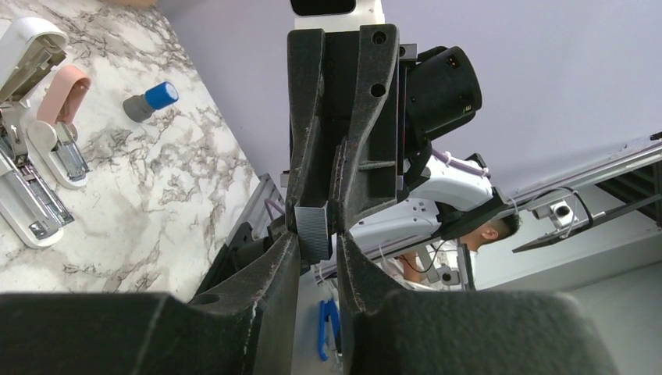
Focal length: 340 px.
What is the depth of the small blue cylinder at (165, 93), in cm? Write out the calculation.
Real size: about 3.8 cm
Edges: (148, 102), (175, 89)
Size in pixels = sqrt((175 - 148)^2 + (102 - 89)^2) = 30 px
Depth = focal length * real size / size in pixels = 340 * 3.8 / 30 = 43.1 cm
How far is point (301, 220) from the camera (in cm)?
13.3
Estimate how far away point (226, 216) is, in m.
0.578
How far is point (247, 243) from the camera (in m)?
0.594
